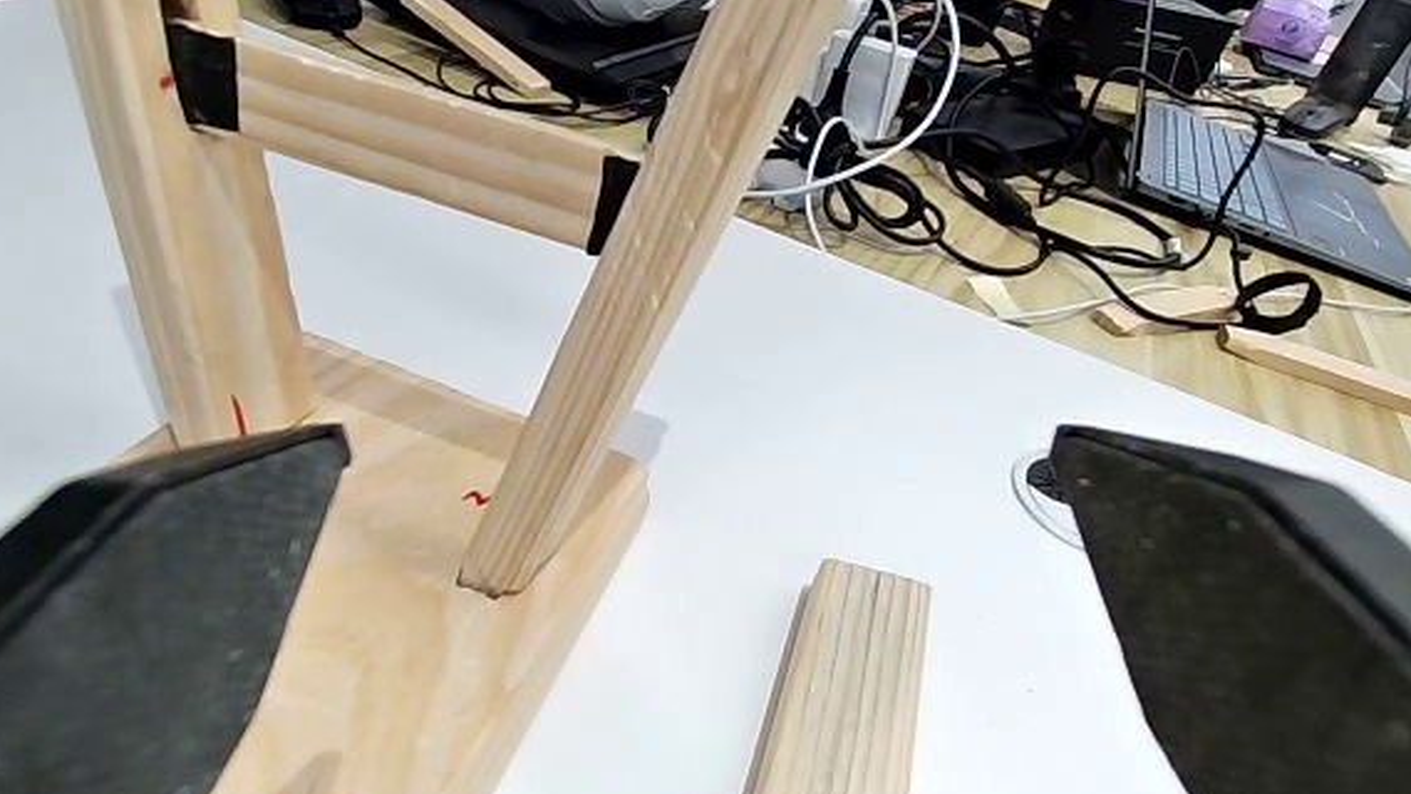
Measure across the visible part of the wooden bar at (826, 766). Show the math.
Actual size ~ 3.7 cm
Opposite edges: (761, 752), (909, 784)
Apparent size = sqrt((909 - 761)**2 + (784 - 752)**2) = 151 px
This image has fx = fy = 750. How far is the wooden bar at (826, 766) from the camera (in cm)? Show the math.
Distance from the camera = focal length * actual size / apparent size = 750 * 3.7 / 151 = 18.4 cm
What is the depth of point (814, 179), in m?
0.478
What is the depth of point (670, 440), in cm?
29.7
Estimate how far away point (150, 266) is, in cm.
19.1
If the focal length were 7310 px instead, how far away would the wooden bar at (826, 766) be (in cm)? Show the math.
Distance from the camera = focal length * actual size / apparent size = 7310 * 3.7 / 151 = 179.1 cm
